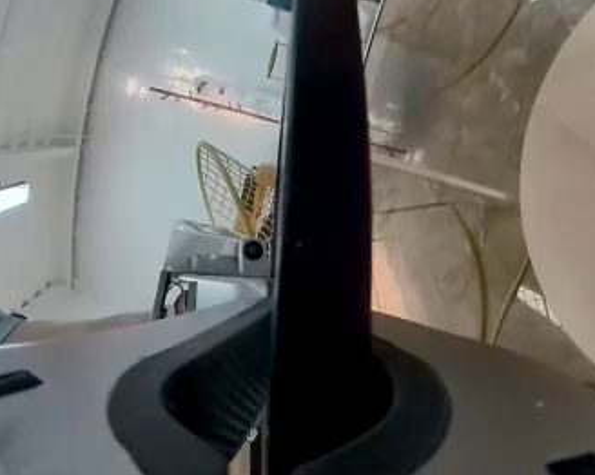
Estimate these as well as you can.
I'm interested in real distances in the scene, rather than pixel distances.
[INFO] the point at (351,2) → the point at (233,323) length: 4.7 inches.
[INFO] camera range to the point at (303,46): 2.9 inches.
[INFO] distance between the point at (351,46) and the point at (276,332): 3.5 inches.
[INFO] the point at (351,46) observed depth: 2.9 inches.
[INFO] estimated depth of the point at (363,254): 2.9 inches.
